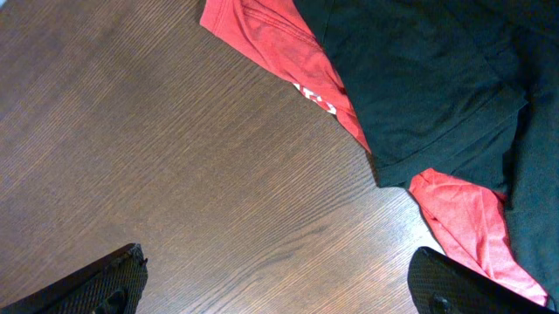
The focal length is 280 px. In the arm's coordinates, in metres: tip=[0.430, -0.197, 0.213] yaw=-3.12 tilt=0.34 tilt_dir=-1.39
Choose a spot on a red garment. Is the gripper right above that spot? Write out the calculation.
Red garment: pixel (258, 25)
Where the gripper would land: (289, 168)
Offset right in the picture ≈ -0.032 m
Offset up in the picture ≈ 0.147 m
Picture right, in the arm's axes = (cos(yaw), sin(yaw)) = (cos(-3.12), sin(-3.12)) = (-1.000, -0.022)
Picture up, in the arm's axes = (-sin(yaw), cos(yaw)) = (0.022, -1.000)
Move = offset right × picture right + offset up × picture up = -0.032 × (-1.000, -0.022) + 0.147 × (0.022, -1.000) = (0.035, -0.146) m
Target = tip + move = (0.430, -0.197) + (0.035, -0.146) = (0.465, -0.343) m
Distance to move = √(0.035² + (-0.146)²) = 0.150 m
Lined up (within 0.02 m)? 0.150 ≥ 0.02, so no
